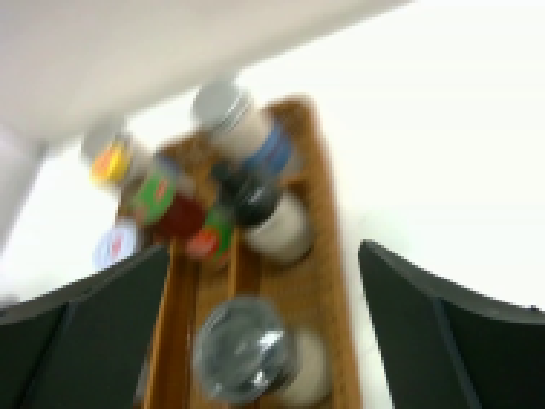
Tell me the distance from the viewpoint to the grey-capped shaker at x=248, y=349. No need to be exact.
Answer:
0.20 m
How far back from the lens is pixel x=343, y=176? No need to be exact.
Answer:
0.40 m
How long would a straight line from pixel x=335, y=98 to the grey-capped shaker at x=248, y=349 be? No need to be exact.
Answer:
0.38 m
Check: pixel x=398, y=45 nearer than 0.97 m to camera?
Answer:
yes
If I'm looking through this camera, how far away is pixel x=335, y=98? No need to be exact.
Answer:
0.47 m
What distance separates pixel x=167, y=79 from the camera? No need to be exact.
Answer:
0.67 m
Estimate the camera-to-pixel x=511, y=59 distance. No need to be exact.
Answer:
0.38 m
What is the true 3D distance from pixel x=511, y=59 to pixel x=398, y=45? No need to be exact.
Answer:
0.14 m
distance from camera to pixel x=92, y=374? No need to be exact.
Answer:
0.09 m
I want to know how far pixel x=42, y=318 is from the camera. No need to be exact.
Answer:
0.07 m
